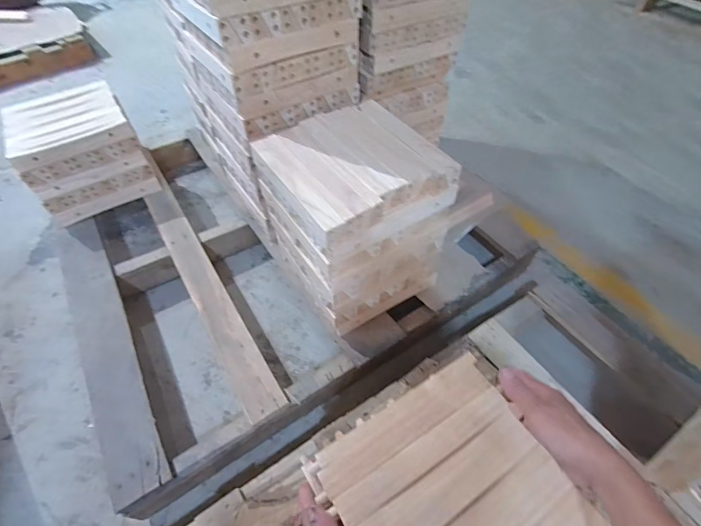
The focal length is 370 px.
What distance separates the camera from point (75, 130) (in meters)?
0.871

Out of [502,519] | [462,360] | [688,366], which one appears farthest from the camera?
[688,366]

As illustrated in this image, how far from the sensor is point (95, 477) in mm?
697

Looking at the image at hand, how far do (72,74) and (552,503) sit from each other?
2343 millimetres

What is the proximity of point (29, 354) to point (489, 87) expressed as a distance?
75.91 inches

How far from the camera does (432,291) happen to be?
826 millimetres

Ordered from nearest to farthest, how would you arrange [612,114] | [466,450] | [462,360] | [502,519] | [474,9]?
[502,519], [466,450], [462,360], [612,114], [474,9]

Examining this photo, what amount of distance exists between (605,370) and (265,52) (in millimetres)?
887

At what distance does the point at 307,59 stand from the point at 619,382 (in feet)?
2.836

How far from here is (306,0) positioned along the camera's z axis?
622 mm

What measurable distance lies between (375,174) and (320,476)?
16.70 inches

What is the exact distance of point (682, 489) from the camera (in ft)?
1.567

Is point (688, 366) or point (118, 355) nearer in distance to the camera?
point (118, 355)

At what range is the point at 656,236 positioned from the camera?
1.138 meters

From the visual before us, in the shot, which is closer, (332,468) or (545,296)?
(332,468)

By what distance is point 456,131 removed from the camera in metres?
1.517

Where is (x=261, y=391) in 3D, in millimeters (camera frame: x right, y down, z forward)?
(-163, 236, 686)

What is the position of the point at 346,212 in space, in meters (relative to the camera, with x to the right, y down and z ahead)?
(-0.005, -0.072, 0.536)

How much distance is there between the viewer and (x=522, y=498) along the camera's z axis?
421mm

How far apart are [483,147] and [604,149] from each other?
1.493 ft

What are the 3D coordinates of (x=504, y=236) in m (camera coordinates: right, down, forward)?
(0.393, -0.067, 0.953)

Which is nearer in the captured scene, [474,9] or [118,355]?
[118,355]

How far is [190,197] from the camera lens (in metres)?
1.199
